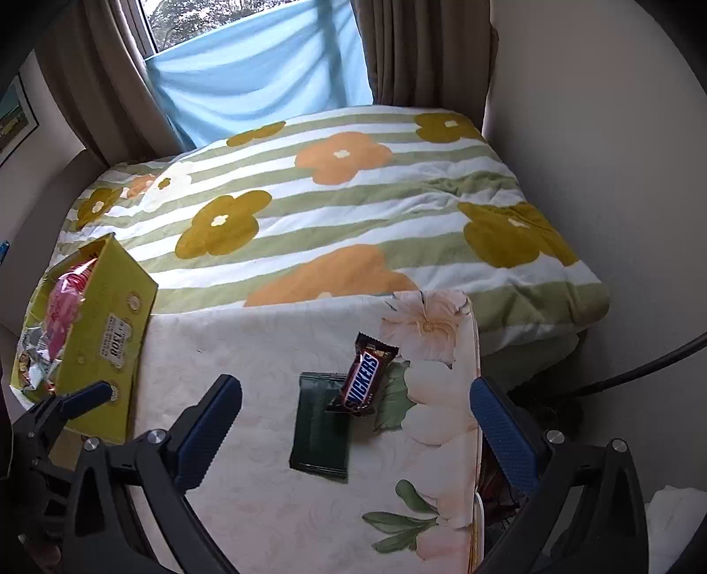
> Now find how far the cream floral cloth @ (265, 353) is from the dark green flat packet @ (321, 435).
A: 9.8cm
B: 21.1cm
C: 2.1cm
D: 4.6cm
A
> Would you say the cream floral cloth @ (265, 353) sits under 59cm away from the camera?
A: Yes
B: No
A
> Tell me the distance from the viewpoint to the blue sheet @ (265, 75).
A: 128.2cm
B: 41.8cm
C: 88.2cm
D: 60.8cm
C
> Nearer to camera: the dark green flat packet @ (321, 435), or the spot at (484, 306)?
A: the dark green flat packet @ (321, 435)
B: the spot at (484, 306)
A
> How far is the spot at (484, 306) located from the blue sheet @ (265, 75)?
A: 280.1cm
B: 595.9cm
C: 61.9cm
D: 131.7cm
D
